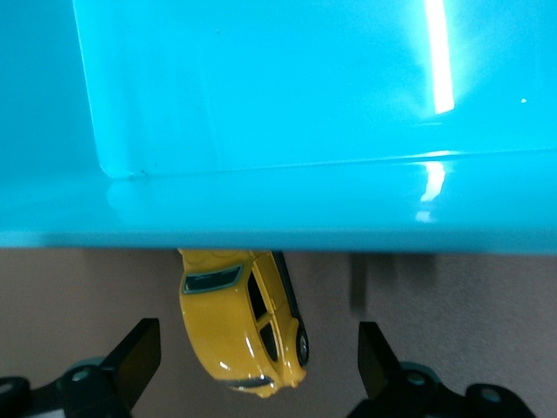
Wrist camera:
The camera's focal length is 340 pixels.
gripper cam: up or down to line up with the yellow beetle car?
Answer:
In the picture, up.
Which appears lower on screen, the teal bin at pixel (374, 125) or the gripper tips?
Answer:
In the picture, the gripper tips appear lower than the teal bin at pixel (374, 125).
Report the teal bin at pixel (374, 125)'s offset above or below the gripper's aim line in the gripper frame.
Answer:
You need 0.101 metres up.
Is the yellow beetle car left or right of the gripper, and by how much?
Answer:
0.006 metres to the left, approximately.
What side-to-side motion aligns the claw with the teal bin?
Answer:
Estimate: 0.050 metres to the right.
